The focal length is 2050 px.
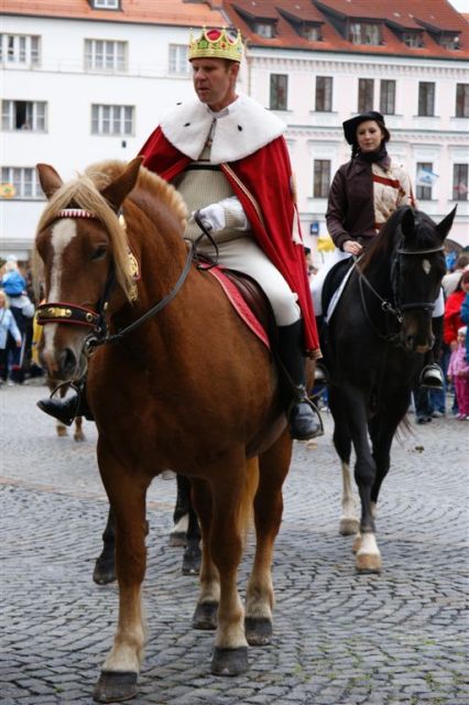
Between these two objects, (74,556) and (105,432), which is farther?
(74,556)

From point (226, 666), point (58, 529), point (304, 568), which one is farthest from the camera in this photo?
point (58, 529)

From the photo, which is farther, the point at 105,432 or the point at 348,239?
the point at 348,239

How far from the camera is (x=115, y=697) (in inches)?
339

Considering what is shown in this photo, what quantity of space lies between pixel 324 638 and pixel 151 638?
870 millimetres

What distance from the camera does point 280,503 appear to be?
11.3 metres

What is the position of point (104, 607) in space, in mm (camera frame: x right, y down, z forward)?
(-734, 1435, 11539)

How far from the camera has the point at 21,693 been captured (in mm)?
8653

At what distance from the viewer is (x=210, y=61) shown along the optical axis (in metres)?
10.5

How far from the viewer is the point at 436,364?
1678 centimetres

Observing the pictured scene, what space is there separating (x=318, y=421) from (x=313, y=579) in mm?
2157

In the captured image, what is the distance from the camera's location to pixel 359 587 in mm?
12411

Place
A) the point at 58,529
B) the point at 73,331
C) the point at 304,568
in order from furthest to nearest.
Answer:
the point at 58,529 > the point at 304,568 > the point at 73,331

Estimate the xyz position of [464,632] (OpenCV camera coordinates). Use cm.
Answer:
(118, 144, 1052)

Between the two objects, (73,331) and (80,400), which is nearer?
(73,331)

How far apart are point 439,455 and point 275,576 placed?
11.7m

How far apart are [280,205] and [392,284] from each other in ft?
14.7

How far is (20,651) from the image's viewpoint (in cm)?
983

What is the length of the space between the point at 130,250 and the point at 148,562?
17.6 ft

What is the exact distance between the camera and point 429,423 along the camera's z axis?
101 feet

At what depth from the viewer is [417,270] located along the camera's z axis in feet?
48.1

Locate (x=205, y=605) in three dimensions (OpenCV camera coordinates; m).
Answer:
(-0.15, 1.33, 10.77)

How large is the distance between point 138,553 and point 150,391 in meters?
0.81
